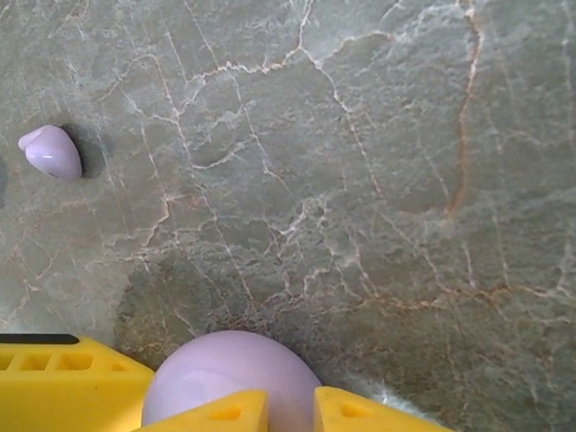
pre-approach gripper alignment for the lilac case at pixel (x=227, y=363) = 0.6 inches left, 0.1 inches up
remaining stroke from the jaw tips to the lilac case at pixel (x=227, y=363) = 0.4 inches
